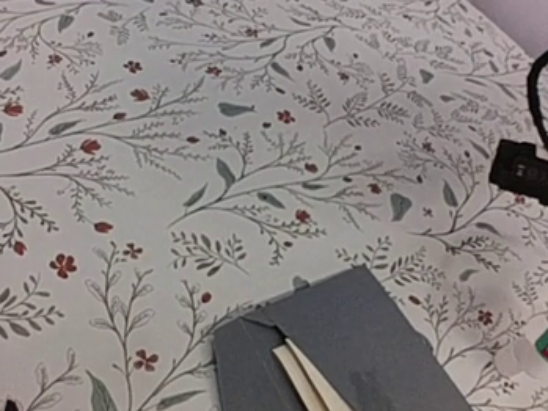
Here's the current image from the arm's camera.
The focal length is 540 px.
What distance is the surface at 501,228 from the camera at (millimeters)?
452 millimeters

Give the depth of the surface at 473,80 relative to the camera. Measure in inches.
24.3 inches

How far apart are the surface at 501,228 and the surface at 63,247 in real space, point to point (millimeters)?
362 millimeters

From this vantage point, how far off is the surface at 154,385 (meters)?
0.282 meters

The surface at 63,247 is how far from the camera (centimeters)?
32.0 centimeters

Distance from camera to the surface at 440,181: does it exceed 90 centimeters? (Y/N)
N

